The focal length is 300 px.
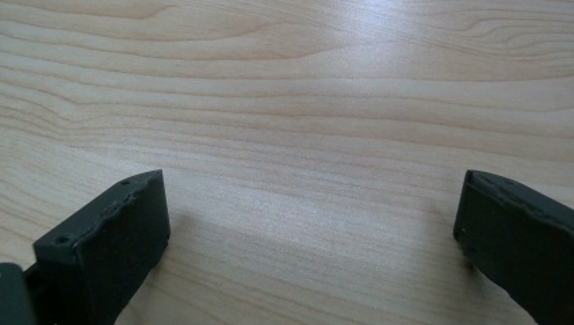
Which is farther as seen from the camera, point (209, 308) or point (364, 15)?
point (364, 15)

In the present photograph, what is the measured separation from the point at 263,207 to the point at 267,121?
3.5cm

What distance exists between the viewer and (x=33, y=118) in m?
0.116

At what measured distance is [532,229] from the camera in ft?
0.198

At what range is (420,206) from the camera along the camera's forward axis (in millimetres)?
100

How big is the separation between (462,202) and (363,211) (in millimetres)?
30

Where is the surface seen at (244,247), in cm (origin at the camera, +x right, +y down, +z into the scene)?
(-1.3, 2.7, 9.4)

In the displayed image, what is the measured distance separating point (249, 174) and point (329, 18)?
0.090 metres

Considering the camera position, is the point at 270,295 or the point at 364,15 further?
the point at 364,15

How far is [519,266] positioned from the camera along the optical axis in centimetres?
6.4

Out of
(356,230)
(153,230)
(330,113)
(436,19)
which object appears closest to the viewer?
(153,230)

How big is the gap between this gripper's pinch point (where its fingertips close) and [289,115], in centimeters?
2.6

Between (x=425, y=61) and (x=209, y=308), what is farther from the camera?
(x=425, y=61)

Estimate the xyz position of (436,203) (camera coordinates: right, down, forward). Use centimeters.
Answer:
(5.1, 1.4, 10.0)

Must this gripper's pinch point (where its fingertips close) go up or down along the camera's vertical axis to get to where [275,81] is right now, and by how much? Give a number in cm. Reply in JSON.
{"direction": "up", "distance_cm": 4.0}

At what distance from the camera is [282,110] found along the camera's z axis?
118 mm

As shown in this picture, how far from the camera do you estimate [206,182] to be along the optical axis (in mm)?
104

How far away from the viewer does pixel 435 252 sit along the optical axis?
9.3 centimetres

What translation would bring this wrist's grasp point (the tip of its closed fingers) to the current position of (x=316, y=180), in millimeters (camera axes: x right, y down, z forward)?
(2, 0, -8)

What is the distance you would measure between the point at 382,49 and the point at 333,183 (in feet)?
0.233

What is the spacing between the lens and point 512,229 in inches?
2.56

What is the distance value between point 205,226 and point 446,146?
3.62 inches

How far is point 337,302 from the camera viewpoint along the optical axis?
87mm

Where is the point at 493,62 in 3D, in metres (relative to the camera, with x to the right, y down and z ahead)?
(0.092, -0.044, 0.130)

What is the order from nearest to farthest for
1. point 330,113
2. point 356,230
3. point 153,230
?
point 153,230 < point 356,230 < point 330,113

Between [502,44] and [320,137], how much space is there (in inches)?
3.96

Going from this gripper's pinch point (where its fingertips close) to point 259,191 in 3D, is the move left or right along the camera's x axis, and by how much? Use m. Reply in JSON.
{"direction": "left", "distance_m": 0.018}
